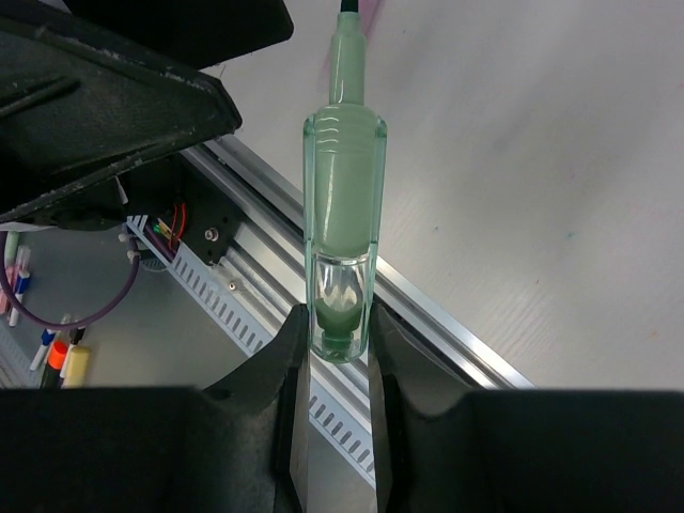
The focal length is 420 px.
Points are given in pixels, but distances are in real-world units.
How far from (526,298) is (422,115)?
0.151m

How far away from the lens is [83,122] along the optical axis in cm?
10.6

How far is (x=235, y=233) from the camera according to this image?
1.334ft

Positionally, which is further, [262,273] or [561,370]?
[262,273]

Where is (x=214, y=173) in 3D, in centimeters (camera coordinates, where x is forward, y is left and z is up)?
(40.6, 12.8, 8.5)

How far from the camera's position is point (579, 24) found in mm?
253

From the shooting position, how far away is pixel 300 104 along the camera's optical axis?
353 millimetres

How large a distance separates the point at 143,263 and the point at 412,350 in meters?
0.458

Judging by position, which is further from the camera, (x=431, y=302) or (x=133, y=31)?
(x=431, y=302)

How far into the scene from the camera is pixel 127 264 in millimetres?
496

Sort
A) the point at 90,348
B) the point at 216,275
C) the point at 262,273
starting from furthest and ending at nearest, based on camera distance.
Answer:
1. the point at 90,348
2. the point at 216,275
3. the point at 262,273

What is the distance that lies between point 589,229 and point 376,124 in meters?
0.202

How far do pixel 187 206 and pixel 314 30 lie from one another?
207mm

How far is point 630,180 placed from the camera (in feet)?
0.829

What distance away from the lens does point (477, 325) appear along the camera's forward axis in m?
0.310

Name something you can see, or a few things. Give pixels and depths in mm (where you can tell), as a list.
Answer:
- pale green pen (343,182): 129 mm
- clear green sleeve (340,305)

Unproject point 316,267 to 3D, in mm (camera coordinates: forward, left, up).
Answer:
(136, 10, -2)

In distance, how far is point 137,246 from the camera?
48.3cm
